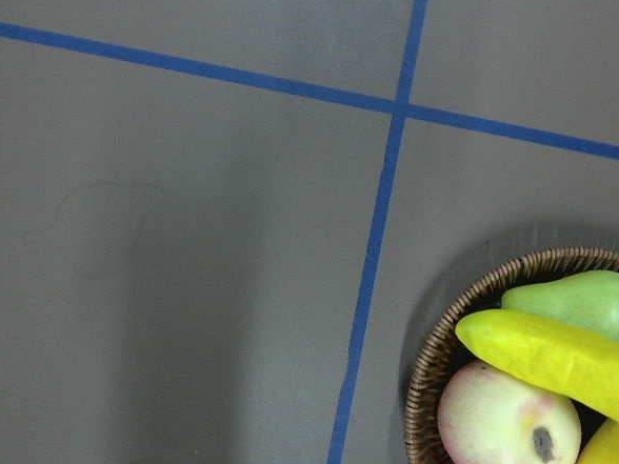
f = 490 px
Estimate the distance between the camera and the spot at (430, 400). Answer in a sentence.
Its depth is about 32.9 centimeters.
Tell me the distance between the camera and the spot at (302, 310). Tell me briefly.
About 35.6 centimeters.
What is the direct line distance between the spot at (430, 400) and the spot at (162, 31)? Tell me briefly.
Straight line: 32.2 centimeters.
